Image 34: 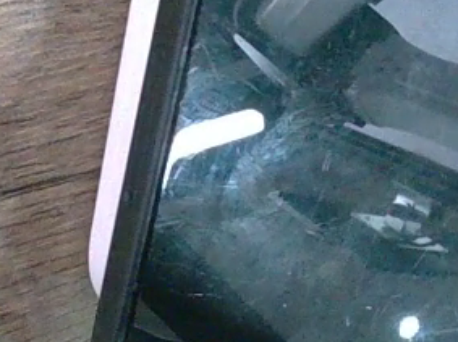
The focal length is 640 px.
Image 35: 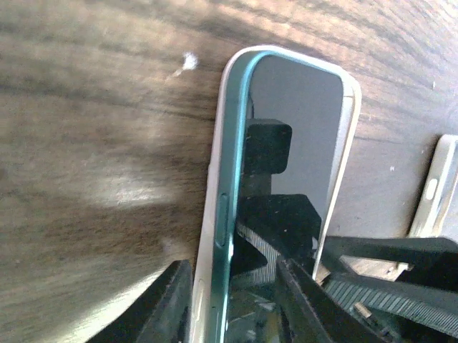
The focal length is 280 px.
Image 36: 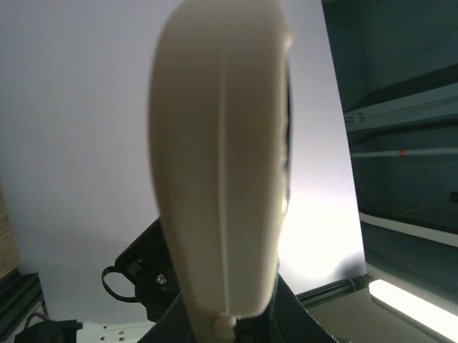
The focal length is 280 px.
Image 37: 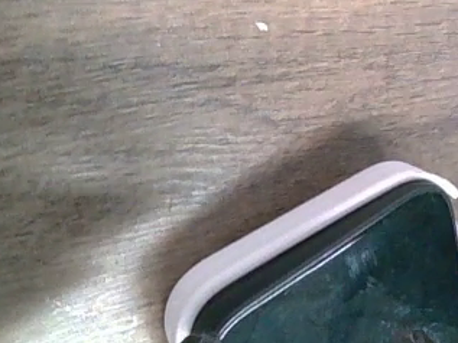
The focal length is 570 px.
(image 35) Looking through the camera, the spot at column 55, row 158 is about 2.8 inches away.
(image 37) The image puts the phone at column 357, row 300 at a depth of 5.0 inches.
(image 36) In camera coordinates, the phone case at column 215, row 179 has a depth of 2.6 inches.
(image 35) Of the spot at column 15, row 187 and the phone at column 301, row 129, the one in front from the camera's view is the spot at column 15, row 187.
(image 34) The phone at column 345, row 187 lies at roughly 3.5 inches from the camera.
